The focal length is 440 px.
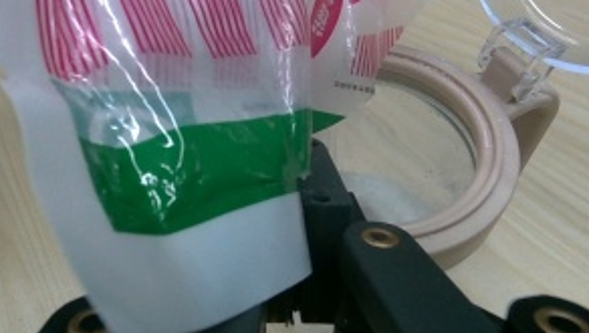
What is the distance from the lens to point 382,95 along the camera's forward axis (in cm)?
15.7

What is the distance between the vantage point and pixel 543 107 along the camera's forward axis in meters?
0.144

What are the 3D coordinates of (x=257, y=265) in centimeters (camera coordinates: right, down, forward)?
(-0.6, 1.5, 6.8)

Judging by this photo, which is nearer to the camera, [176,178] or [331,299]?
[176,178]

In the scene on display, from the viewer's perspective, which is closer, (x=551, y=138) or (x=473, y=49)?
(x=551, y=138)

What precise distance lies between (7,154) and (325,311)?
0.242 meters

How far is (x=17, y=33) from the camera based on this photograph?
0.055 m

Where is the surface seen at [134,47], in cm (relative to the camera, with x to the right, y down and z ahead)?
(-2.3, -1.7, 6.1)

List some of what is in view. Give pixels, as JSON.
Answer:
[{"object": "open jar", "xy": [458, 192]}]

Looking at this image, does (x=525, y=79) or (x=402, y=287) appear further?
(x=525, y=79)

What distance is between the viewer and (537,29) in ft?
0.423

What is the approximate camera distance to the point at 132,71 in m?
0.060

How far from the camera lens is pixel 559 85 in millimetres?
268

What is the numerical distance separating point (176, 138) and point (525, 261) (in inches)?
7.50

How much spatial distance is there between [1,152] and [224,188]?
24.5 cm

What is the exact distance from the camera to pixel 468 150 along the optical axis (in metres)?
0.140

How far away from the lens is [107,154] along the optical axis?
0.187 ft
